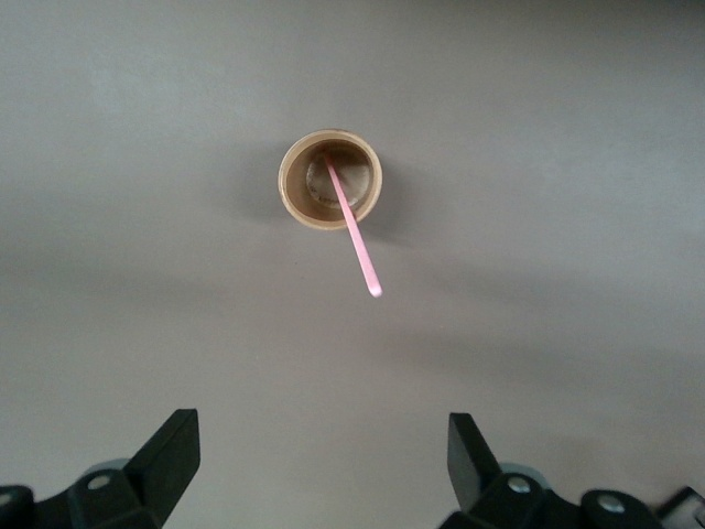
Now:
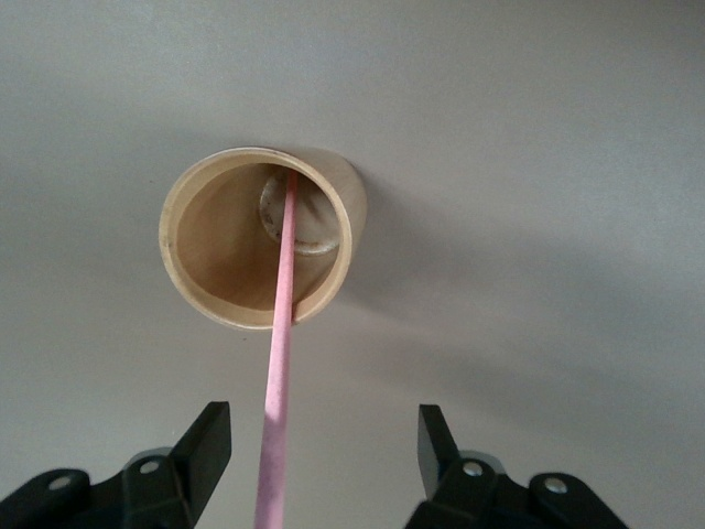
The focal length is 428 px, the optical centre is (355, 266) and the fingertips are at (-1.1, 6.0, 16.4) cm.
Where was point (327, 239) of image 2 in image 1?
[352, 197]
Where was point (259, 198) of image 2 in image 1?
[306, 176]
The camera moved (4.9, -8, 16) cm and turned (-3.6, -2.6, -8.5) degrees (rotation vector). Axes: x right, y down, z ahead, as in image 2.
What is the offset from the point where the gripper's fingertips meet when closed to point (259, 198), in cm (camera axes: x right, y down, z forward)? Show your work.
Match in image 1: (306, 176)
Lens distortion: small
Without the rotation = (306, 176) rotated by (3.6, 2.6, 8.5) degrees = (341, 143)
Parallax in x = 341 − 259 = 82 px
Pixels from centre = 341 − 355 = -14 px
Depth = (focal length × move right − pixels from centre × move ahead) ÷ parallax = (428 × 4.9 − (-14) × 16) ÷ 82 = (2097.2 − (-224)) ÷ 82 = 2321.2 ÷ 82 = 28.3 cm
Right of the camera = (x − centre x) × depth ÷ focal length = (259 − 355) × 28.3 ÷ 428 = -6.3 cm
Down from the camera = (y − centre y) × depth ÷ focal length = (198 − 266) × 28.3 ÷ 428 = -4.5 cm
Offset = (right, down, depth) − fingertips = (-6.3, -4.5, 28.3) − (-1.1, 6.0, 16.4) = (-5.2, -10.5, 11.9) cm
Between the fingers? no
